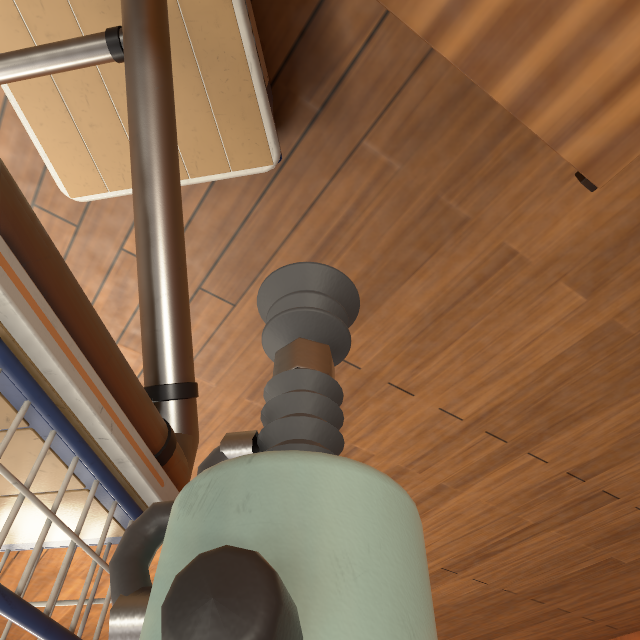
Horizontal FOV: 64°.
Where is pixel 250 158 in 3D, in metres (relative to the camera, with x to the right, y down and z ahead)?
(-0.149, -0.346, 1.105)

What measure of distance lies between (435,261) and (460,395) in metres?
0.603

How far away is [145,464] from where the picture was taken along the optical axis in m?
0.421

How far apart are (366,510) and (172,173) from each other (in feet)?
1.801

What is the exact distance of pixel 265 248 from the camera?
4.684 feet

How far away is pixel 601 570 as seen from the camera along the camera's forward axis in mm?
2768

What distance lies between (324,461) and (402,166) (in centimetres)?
126.9

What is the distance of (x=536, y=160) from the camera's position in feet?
4.075

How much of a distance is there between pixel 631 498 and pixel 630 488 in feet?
0.297

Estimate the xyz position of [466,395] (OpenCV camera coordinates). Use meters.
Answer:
(0.520, 0.268, 1.828)

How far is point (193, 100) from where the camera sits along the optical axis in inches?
40.39

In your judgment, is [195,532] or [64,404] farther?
[64,404]

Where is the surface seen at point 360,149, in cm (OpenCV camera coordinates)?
(9.7, -40.8, 123.3)

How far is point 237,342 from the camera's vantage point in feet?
5.493

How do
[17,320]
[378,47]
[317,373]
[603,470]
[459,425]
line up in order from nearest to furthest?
[317,373] → [17,320] → [378,47] → [459,425] → [603,470]

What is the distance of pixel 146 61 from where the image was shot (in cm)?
56.1

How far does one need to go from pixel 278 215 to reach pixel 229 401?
2.637 feet

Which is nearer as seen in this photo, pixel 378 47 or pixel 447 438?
pixel 378 47

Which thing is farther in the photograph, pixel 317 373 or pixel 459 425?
pixel 459 425

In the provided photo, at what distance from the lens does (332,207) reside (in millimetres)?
1338

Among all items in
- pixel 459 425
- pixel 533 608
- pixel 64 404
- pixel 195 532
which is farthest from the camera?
pixel 533 608

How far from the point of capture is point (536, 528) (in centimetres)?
247.1

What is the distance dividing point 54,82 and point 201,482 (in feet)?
3.842
